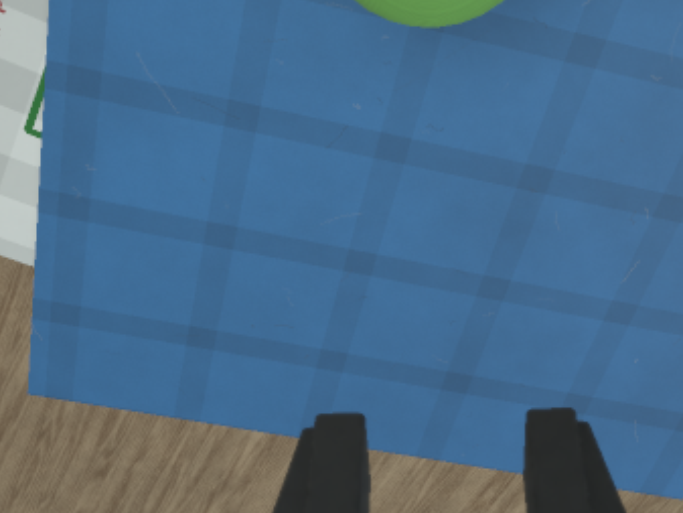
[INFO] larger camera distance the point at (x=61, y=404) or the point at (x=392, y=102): the point at (x=61, y=404)
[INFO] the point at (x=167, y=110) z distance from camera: 32.8cm
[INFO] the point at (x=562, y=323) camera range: 37.4cm
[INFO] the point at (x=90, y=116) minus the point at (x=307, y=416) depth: -7.7cm
